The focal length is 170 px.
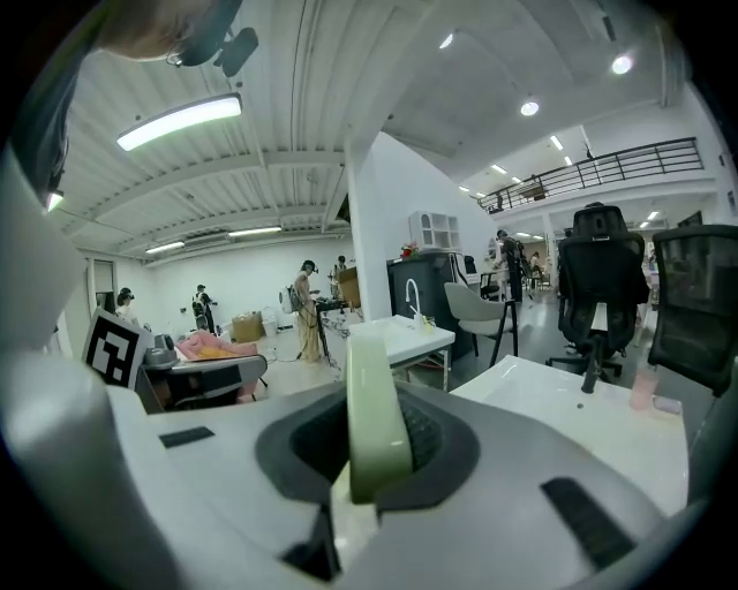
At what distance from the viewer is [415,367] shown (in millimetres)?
1534

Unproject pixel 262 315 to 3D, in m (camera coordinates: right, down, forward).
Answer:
(-3.061, 0.580, 4.271)

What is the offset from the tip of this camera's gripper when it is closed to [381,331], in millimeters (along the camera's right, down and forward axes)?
(58, 217, 1133)

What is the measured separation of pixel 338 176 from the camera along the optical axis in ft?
7.063

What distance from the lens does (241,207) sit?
9.163ft

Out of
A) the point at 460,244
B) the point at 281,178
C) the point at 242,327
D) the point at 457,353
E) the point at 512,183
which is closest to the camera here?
the point at 457,353

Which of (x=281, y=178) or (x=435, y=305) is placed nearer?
(x=435, y=305)

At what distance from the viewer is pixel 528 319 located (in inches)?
85.51

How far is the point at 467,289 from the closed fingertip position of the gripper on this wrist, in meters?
1.108

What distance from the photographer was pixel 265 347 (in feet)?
10.933

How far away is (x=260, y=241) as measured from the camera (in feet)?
13.176

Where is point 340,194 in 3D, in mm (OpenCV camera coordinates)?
(-557, -1671, 2646)

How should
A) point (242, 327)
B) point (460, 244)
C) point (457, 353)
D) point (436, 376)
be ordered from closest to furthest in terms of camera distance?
point (436, 376), point (457, 353), point (460, 244), point (242, 327)

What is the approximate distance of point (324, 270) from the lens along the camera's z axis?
475.0 centimetres

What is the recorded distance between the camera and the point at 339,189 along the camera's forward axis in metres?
2.498

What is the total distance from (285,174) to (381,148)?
1.725 m

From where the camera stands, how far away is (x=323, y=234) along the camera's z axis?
4.552 m

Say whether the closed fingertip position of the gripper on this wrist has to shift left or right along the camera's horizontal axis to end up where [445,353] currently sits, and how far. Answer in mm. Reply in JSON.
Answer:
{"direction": "right", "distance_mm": 441}

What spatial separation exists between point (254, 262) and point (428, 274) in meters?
4.640

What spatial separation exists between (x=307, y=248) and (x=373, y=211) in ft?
11.444

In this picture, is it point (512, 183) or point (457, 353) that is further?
point (512, 183)

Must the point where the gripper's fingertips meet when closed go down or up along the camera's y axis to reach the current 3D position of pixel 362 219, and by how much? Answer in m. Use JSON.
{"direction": "up", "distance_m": 0.797}

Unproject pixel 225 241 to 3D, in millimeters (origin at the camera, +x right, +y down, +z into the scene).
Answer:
(-3893, -1381, 3637)

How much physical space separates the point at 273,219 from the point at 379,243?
295.7cm

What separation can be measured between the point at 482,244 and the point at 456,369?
11.093 ft

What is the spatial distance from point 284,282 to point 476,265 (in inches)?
190.04

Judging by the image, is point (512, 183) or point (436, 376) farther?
point (512, 183)
